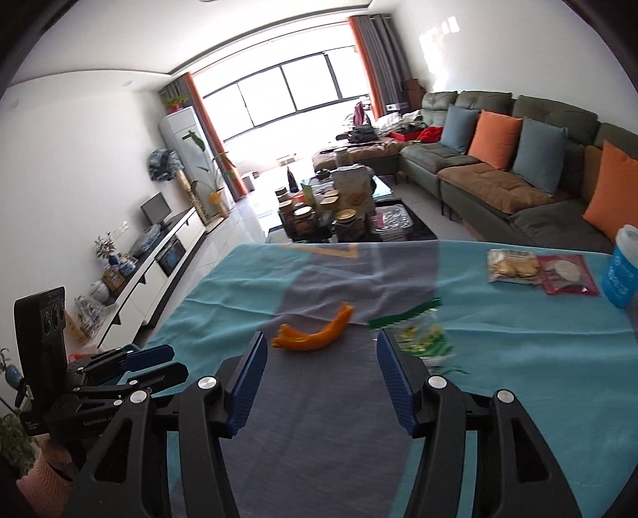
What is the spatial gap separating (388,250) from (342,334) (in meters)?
0.13

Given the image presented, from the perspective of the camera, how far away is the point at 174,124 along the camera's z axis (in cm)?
237.1

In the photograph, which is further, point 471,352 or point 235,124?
point 235,124

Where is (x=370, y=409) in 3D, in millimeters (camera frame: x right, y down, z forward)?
(36, 99, 160)

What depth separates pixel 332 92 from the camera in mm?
3743

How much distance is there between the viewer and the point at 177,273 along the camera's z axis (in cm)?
209.3

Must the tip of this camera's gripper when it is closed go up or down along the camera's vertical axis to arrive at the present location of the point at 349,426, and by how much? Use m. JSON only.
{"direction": "down", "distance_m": 0.074}

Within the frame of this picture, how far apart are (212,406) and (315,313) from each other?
18.5cm

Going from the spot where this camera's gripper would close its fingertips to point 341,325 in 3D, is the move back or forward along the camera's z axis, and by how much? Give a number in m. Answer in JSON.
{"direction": "forward", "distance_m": 0.087}

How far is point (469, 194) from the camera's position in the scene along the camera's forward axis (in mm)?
1086

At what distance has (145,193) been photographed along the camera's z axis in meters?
2.16

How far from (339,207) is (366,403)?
3.055 feet

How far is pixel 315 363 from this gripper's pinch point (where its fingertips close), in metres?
0.09

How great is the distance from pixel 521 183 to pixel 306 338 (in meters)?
1.43

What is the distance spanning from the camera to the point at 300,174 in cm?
357.3

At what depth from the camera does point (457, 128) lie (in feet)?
4.85

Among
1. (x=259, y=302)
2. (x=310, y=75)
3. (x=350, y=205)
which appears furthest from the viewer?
(x=310, y=75)

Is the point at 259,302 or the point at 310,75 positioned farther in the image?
the point at 310,75

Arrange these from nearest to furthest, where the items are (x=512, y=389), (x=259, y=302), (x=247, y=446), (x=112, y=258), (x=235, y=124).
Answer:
(x=512, y=389)
(x=247, y=446)
(x=259, y=302)
(x=112, y=258)
(x=235, y=124)

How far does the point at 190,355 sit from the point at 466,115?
2146 millimetres

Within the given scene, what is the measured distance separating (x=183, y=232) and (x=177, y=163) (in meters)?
1.01

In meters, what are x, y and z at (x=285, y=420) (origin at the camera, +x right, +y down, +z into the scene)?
(-0.029, 0.116, 0.169)

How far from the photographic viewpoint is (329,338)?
8.32 inches

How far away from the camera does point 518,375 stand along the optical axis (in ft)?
0.43

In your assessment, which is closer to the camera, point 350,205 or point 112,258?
point 350,205

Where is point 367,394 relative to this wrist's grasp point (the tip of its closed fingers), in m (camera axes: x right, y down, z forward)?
(0.034, 0.055, 0.041)

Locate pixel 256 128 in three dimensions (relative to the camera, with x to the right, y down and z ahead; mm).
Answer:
(-1288, -2891, 4079)
